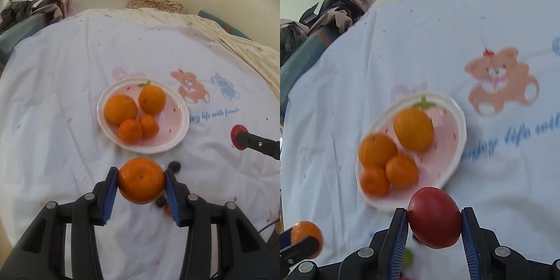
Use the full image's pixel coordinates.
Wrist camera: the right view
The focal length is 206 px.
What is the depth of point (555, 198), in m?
0.182
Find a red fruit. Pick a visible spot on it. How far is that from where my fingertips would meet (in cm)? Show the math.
Where the fingertips would meet: at (436, 218), depth ≈ 12.9 cm
Red fruit: at (435, 221), depth ≈ 11.0 cm
Ahead = object depth − fingertip depth = 11.0 − 12.9 = -1.9 cm
Right of the fingertips ≈ -0.1 cm
Down from the fingertips ≈ -0.4 cm
Straight-line distance = √(ahead² + right² + down²) = √((-1.9)² + (-0.1)² + (-0.4)²) = 1.9 cm
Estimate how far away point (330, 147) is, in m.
0.413
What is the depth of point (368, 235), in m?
0.283
